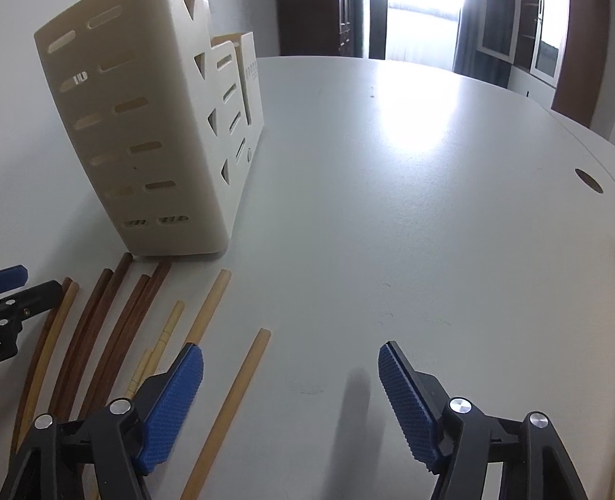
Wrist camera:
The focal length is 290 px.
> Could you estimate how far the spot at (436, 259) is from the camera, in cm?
About 17.4 cm
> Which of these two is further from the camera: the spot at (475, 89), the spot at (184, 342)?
The spot at (475, 89)
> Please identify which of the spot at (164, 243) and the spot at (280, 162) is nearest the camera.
The spot at (164, 243)
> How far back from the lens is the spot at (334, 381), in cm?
About 12.5 cm
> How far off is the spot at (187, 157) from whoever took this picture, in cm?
About 13.4 cm
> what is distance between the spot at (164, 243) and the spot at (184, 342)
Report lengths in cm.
About 6.8 cm
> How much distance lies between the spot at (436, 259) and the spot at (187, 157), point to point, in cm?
About 15.6 cm
